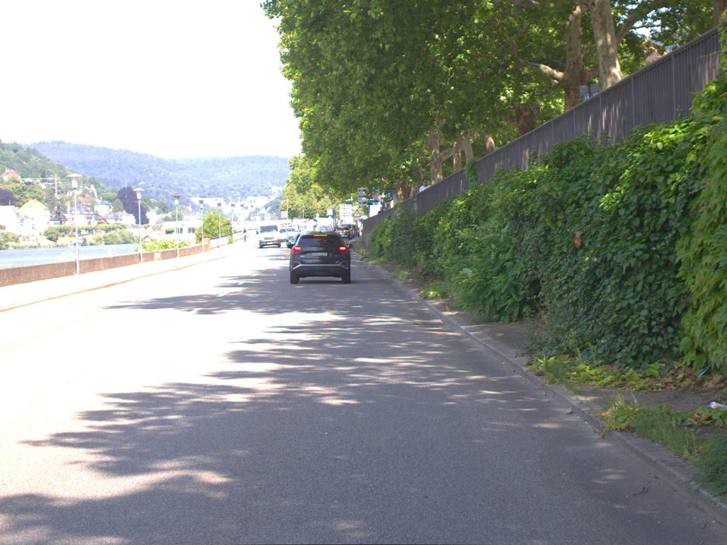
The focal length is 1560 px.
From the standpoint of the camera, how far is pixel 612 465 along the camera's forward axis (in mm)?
9255

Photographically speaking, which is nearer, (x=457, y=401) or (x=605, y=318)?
(x=457, y=401)

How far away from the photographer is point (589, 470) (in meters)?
9.08

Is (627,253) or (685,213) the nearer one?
(685,213)

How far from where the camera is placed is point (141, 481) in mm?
8741

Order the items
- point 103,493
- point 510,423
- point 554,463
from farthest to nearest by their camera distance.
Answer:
point 510,423, point 554,463, point 103,493

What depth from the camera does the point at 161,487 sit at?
8.50m

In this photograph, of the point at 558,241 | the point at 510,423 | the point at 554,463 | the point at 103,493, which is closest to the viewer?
the point at 103,493

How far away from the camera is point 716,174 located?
1240cm

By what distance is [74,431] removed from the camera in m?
10.6

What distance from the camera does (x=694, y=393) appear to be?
38.3ft

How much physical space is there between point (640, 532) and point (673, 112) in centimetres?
724

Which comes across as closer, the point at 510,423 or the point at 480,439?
the point at 480,439

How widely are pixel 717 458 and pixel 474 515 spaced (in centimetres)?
130

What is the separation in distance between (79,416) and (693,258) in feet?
17.5

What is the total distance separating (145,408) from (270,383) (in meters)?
1.96

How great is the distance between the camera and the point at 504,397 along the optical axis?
492 inches

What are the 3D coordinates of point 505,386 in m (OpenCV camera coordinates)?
(1.21, 0.97, 13.33)

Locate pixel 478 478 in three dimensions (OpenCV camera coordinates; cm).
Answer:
(65, 116, 878)

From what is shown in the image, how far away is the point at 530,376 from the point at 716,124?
117 inches

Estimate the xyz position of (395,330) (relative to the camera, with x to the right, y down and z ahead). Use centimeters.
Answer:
(41, 76, 2041)

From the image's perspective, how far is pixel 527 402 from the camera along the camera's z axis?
1220 cm

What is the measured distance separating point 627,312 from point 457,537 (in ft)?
23.9
